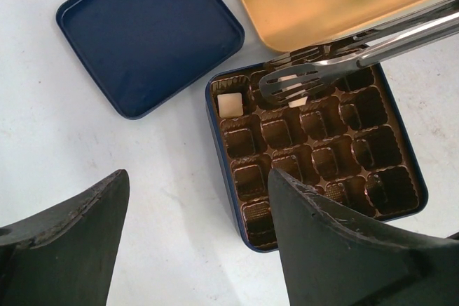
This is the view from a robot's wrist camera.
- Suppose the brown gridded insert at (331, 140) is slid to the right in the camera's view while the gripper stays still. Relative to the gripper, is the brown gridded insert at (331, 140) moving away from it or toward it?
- away from it
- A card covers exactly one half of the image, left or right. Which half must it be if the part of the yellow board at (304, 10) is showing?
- left
